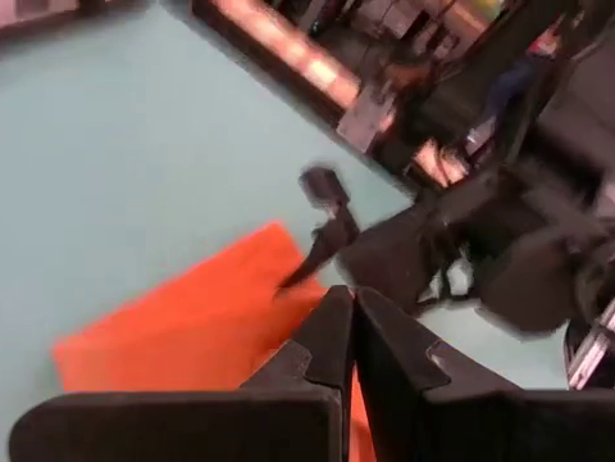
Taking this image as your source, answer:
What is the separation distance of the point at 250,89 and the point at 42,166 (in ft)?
0.947

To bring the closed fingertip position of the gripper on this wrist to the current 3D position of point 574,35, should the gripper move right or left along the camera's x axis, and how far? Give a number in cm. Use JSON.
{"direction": "right", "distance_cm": 17.6}

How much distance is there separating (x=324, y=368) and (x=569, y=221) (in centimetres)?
21.9

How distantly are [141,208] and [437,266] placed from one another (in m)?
0.252

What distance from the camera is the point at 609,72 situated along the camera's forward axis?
285mm

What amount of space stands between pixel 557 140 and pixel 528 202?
6.7cm

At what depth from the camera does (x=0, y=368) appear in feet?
0.824

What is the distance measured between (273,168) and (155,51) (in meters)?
0.196

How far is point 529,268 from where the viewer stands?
23.4 cm

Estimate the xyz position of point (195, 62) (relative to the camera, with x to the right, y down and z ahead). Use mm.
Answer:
(-140, -210, 519)

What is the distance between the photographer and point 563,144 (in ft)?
0.913

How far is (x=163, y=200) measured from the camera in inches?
15.02

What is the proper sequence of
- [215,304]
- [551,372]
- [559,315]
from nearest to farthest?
[559,315]
[215,304]
[551,372]

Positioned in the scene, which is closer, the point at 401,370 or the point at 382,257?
the point at 401,370

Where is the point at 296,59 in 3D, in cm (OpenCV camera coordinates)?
(-1.7, -27.1, 65.9)

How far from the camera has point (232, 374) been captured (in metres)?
0.327

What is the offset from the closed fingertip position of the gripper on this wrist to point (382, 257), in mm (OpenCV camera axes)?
(37, -3, 164)

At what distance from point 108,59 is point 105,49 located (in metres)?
0.016

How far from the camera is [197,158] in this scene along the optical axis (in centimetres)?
43.3

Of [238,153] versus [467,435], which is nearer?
[467,435]

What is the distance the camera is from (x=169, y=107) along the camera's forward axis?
1.483 feet

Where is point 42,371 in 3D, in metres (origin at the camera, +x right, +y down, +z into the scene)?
(-0.167, 0.089, 0.262)

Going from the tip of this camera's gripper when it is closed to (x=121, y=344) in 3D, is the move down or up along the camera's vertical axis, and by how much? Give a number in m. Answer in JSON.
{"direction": "down", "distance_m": 0.060}

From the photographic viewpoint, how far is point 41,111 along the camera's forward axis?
0.366 m

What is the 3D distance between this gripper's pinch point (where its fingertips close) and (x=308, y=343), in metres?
0.038

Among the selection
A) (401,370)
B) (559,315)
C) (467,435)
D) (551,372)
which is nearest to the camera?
(467,435)

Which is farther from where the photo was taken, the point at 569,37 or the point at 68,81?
the point at 68,81
